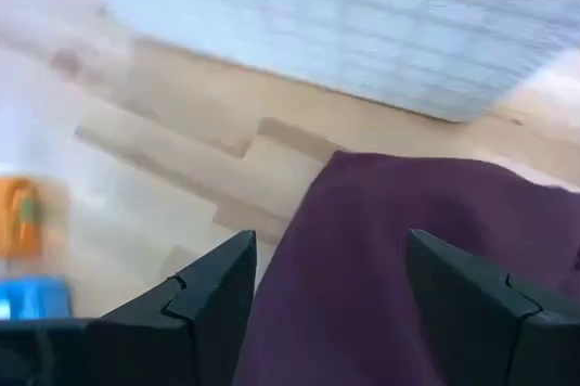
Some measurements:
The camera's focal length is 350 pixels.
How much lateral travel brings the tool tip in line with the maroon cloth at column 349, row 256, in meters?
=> 0.014 metres to the right, roughly.
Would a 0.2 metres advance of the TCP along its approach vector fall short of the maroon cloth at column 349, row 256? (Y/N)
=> N
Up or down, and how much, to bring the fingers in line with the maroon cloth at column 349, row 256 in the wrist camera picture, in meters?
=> It's 0.052 metres down.
